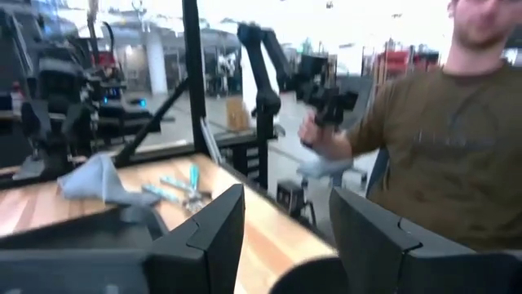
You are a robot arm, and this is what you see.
How far ahead of the fingertips is the tray seen at column 124, row 228, measured along the gripper's pointing direction (cm)?
Answer:
26.5 cm
Where's the tray seen at column 124, row 228 relative to the claw, left or right?
Answer:
left
up or down in the cam view to aim at the tray seen at column 124, row 228
Answer:
down
